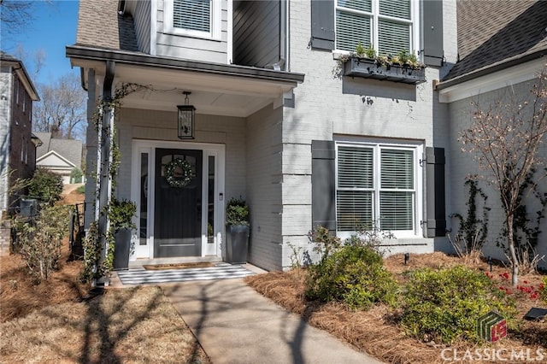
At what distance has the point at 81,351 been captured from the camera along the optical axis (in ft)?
11.3

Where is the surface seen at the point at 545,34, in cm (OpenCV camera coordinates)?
(419, -227, 648)

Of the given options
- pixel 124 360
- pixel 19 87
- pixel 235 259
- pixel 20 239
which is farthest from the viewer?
pixel 19 87

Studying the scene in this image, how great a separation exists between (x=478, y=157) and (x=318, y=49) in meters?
3.01

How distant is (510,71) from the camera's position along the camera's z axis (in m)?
6.50

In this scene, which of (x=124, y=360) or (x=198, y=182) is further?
(x=198, y=182)

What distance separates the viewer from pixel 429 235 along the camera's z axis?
7430 mm

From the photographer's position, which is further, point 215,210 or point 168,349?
point 215,210

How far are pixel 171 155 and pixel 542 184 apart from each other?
6.09m

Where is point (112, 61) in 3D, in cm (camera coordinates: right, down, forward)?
(-201, -151, 526)

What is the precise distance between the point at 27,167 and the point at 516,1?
21066 mm

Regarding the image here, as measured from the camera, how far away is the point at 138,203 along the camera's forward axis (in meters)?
7.46

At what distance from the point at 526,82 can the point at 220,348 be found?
5.91m

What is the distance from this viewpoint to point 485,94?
279 inches

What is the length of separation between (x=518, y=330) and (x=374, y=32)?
17.8 feet

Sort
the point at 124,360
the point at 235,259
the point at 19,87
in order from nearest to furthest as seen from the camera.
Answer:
the point at 124,360 → the point at 235,259 → the point at 19,87

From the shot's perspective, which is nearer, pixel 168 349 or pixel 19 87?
pixel 168 349

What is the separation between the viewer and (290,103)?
6.64 meters

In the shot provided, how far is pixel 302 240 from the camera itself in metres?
6.58

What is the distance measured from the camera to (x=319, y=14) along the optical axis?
6.90 m

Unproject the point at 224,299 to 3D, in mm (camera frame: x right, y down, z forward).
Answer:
(-607, 1453, 5211)

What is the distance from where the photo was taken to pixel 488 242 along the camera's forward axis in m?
7.04

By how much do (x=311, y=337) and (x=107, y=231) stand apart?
3.19m
